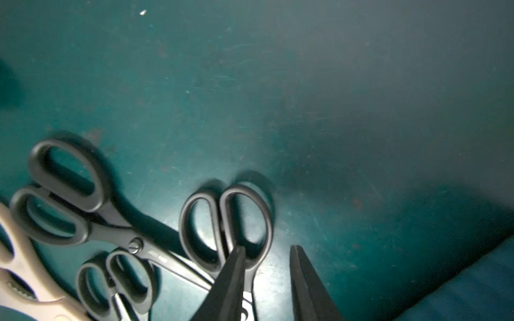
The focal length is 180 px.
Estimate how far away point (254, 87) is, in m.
0.131
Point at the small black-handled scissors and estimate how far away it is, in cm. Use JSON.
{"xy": [118, 285], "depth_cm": 13.9}
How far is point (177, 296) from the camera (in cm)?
14.5
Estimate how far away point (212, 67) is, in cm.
13.2
